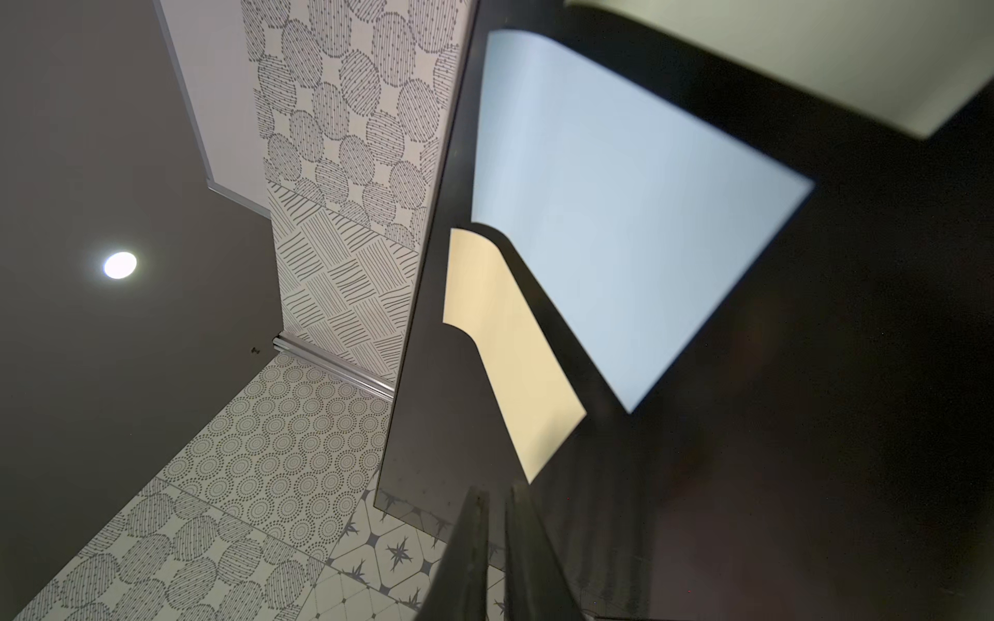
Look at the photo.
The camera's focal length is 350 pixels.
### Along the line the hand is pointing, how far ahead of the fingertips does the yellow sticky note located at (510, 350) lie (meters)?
approximately 0.044 m

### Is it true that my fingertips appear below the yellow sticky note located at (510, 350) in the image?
yes

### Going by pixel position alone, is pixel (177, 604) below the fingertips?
yes

